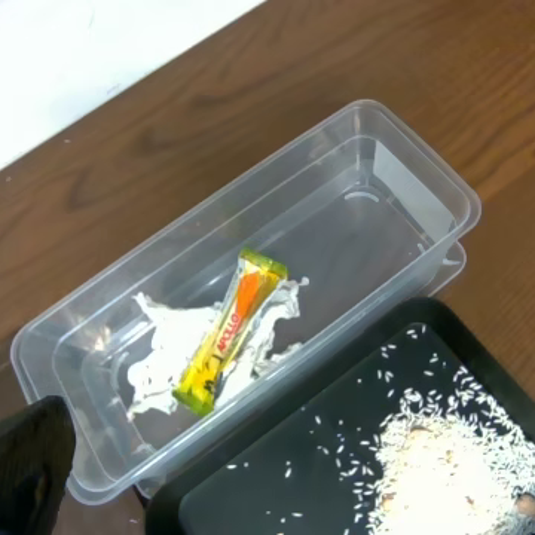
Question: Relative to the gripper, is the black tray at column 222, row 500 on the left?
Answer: yes

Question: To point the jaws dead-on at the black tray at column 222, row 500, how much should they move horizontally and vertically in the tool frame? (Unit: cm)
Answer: left: 6; down: 24

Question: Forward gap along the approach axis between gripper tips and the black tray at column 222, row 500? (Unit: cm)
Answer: 19

